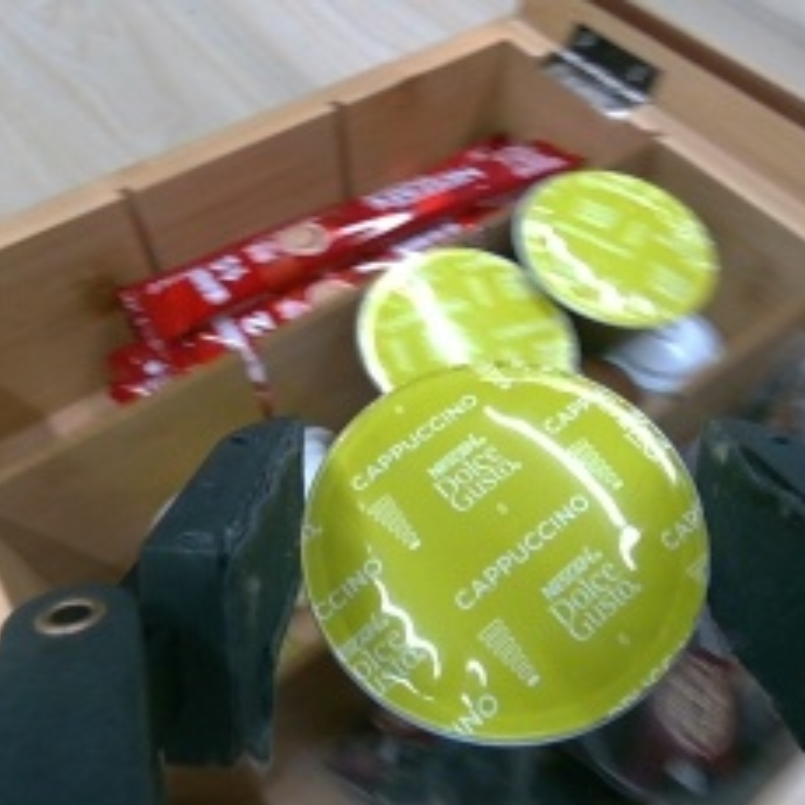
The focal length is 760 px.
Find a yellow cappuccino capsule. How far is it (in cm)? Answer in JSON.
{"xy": [456, 309], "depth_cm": 18.7}
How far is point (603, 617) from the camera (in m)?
0.09
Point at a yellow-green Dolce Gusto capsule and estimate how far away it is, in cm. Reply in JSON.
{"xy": [509, 533], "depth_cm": 8.8}
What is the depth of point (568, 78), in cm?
24.7
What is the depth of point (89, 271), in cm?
21.8
